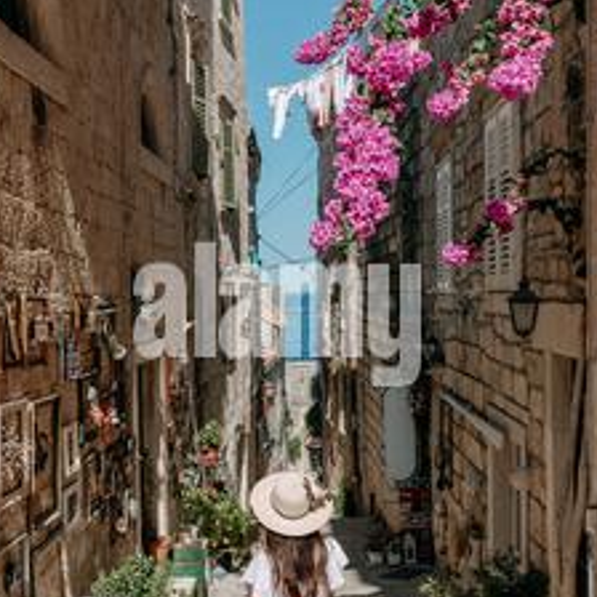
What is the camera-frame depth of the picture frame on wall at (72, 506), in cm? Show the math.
Opposite edges: (72, 483), (72, 525)
Actual size parallel to the image plane ~ 28.7 cm
Size in pixels = 525 - 483 = 42 px
Focal length ~ 980 px
Distance = focal length * actual size / size in pixels = 980 * 28.7 / 42 = 669.7 cm
